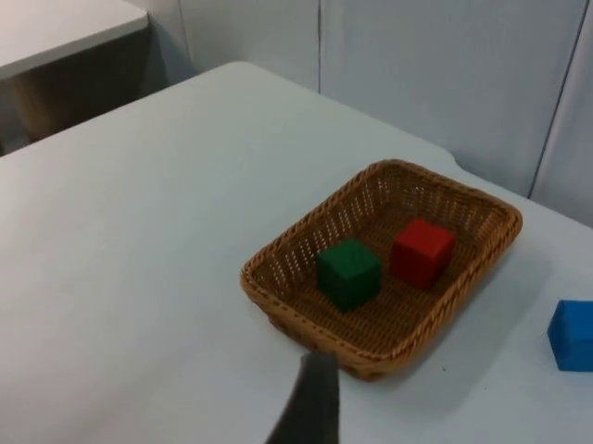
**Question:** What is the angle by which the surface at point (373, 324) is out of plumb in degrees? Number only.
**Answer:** 90

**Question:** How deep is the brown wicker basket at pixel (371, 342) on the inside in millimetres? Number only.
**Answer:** 56

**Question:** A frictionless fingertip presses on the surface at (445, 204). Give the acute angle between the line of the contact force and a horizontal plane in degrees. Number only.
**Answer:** 17

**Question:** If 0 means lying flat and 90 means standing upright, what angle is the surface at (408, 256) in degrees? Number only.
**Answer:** 87

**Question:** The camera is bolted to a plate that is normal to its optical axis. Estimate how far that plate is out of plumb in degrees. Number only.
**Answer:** 40

